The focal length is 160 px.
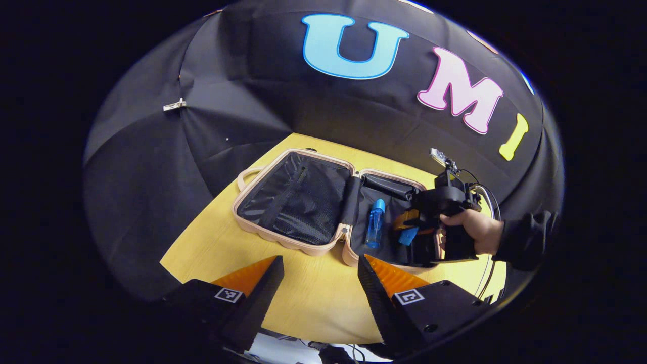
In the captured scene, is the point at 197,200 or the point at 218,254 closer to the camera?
the point at 218,254

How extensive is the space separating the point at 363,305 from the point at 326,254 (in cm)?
15.3

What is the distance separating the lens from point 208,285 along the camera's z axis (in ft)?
0.210

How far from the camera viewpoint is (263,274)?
10.3cm

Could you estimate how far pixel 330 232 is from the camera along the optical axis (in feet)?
1.025

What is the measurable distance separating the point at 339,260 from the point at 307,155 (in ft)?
1.150

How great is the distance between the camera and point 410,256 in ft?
1.049

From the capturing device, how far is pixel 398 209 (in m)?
0.439

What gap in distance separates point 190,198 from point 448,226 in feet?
2.697

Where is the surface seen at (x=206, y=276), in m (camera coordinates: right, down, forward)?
(-0.239, 0.212, 0.216)

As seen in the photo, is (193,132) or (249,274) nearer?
(249,274)

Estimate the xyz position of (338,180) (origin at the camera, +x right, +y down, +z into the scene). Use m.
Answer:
(0.041, -0.014, 0.432)

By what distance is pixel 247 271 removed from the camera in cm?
10.3

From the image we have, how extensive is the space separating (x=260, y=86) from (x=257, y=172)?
388 mm

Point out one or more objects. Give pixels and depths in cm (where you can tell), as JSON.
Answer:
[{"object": "yellow table", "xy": [313, 298], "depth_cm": 23.7}, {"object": "clear blue bottle", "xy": [375, 223]}, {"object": "mesh pocket", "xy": [303, 202]}, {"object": "beige suitcase", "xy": [283, 237], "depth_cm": 28.4}, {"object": "carry handle", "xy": [245, 177]}, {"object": "cable", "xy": [489, 202]}]

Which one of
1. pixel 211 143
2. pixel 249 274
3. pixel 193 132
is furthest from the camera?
pixel 211 143

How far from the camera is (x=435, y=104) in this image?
1.233ft

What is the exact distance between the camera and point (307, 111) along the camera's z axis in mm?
565
